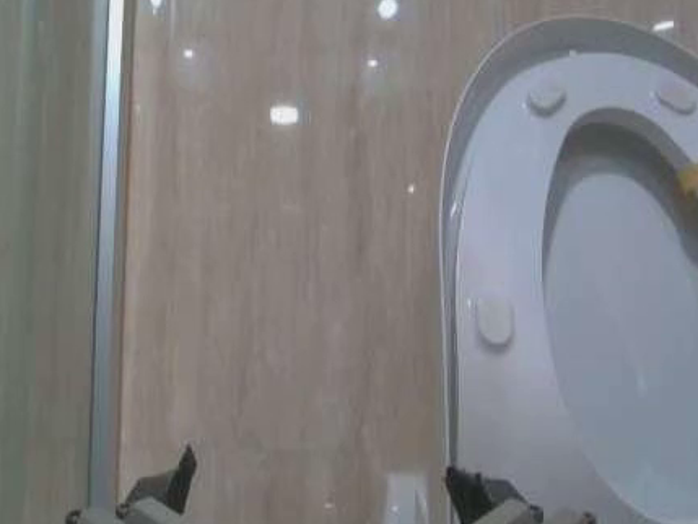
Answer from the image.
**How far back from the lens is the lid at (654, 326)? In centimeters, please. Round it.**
55 centimeters

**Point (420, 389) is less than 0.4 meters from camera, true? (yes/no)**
No

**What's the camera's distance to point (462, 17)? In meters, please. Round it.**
0.88 meters

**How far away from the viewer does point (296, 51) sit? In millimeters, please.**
845 millimeters

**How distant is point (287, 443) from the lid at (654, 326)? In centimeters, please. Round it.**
45 centimeters

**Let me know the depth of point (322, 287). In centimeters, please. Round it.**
77 centimeters

